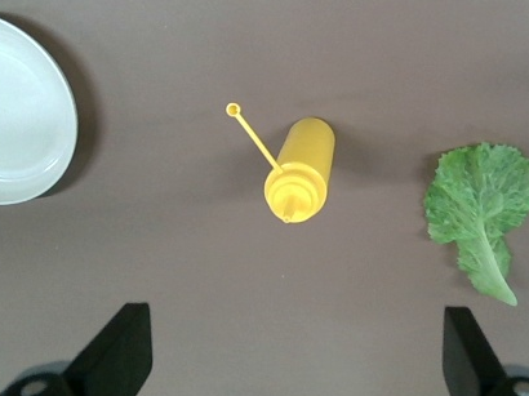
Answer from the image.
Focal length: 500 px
The straight-line distance between the gripper tips and the lettuce located at (481, 207) is 366 millimetres.
